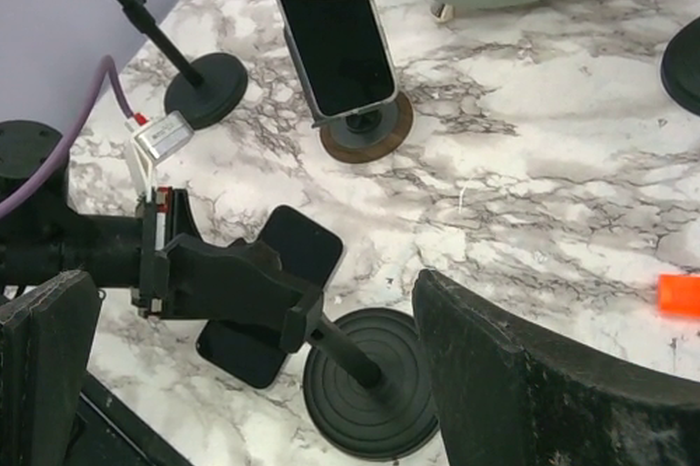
If the arm picks up objects in order from the right of the image to the left, which does it grab first, the black phone at column 245, row 350 or the orange marker at column 683, row 294? the orange marker
Which direction word would mislead someone about where the black phone at column 245, row 350 is relative to the orange marker at column 683, row 294, left or right? right
